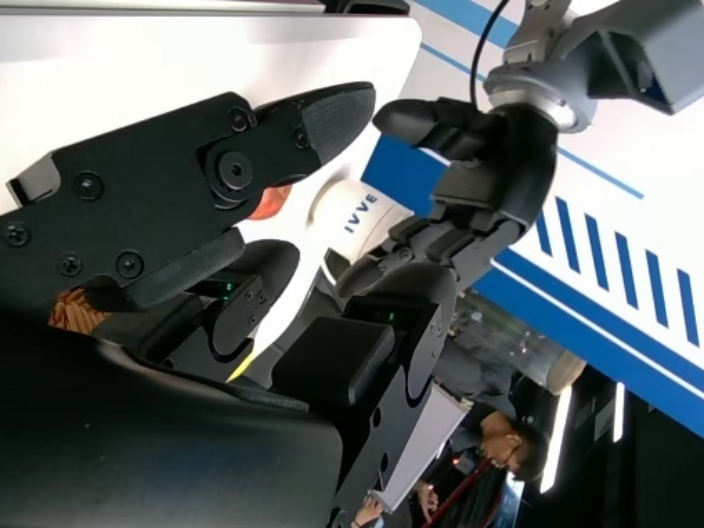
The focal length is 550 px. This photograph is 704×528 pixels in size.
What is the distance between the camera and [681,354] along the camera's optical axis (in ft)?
3.37

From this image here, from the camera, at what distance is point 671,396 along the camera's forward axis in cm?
105.6

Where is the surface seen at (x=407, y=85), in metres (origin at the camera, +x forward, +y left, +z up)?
(1.150, -0.116, 0.376)

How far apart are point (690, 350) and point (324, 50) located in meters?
0.94

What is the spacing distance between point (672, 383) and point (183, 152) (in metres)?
1.19

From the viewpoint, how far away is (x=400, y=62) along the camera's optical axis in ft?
2.01

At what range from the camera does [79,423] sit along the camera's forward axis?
0.183 feet

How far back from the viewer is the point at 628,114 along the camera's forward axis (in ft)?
3.04

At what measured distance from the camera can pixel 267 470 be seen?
76 millimetres

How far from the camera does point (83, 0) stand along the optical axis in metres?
0.21

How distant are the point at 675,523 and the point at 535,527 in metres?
0.86

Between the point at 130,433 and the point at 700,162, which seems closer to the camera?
the point at 130,433

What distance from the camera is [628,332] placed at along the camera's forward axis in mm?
1065

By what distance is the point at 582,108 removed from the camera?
34.1 cm

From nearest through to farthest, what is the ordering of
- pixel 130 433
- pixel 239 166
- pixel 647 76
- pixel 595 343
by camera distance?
1. pixel 130 433
2. pixel 239 166
3. pixel 647 76
4. pixel 595 343

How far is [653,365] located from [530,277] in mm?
285

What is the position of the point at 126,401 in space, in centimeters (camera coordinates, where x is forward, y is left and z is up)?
(6.1, 2.5, -1.6)

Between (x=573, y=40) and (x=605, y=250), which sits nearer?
(x=573, y=40)

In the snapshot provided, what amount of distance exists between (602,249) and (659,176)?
16.7 cm

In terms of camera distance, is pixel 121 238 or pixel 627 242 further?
pixel 627 242

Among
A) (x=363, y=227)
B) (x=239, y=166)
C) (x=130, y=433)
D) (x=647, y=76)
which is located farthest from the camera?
(x=363, y=227)

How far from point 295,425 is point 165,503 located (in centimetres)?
2.3

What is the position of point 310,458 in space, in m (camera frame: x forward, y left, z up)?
(0.084, 0.006, -0.030)
